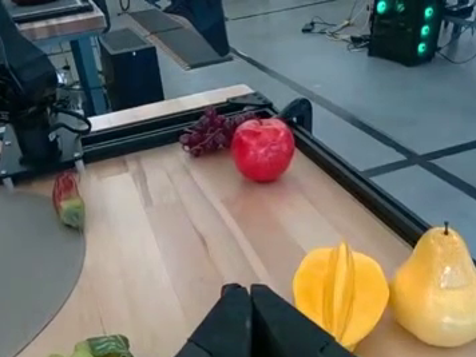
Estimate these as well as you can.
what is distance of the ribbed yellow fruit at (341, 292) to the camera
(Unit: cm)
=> 33.2
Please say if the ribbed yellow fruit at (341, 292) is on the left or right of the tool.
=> right
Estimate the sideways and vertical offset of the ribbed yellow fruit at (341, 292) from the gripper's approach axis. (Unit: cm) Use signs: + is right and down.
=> (9.6, 9.9)
